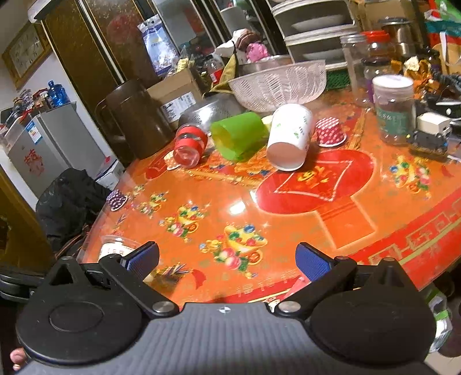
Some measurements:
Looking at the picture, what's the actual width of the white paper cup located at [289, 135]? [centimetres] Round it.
Approx. 5 cm.

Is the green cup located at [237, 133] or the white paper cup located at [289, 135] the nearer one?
The white paper cup.

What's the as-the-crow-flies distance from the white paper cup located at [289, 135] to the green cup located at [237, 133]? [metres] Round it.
Approx. 0.11 m.

